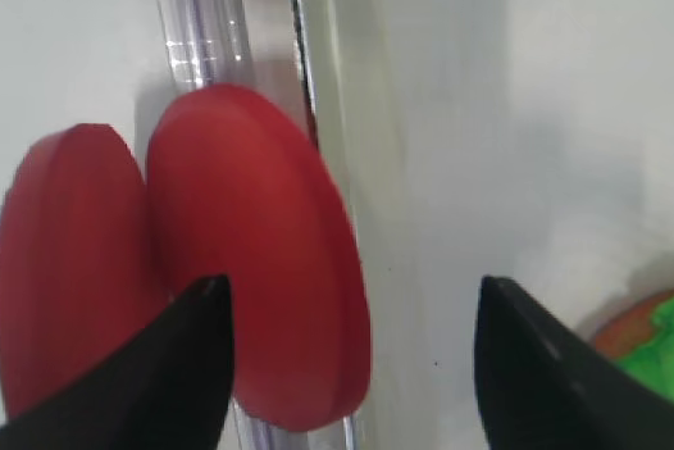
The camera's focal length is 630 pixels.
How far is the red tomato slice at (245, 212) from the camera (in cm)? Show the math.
Physical size ~ 7.4 cm
Edges: (208, 89), (312, 428)
Size in the image = sqrt((312 - 208)**2 + (428 - 89)**2) = 355 px
Depth = focal length * physical size / size in the image = 630 * 7.4 / 355 = 13.1 cm
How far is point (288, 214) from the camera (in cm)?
11.7
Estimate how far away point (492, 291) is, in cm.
10.8
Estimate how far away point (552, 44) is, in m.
0.18
